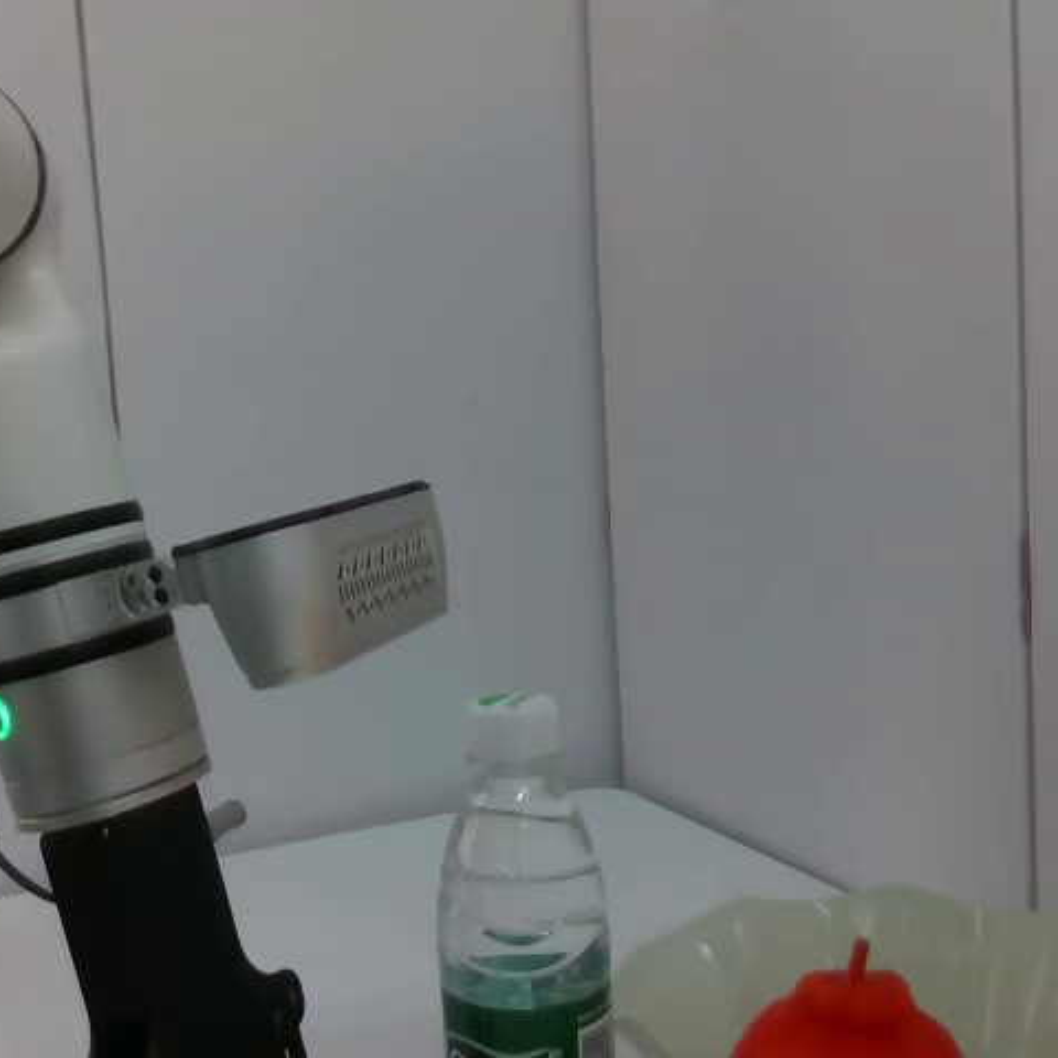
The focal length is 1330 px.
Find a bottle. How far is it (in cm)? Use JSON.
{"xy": [519, 904], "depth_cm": 44.5}
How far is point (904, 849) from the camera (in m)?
0.705
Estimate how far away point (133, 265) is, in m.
0.836
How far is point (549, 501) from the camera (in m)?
0.965
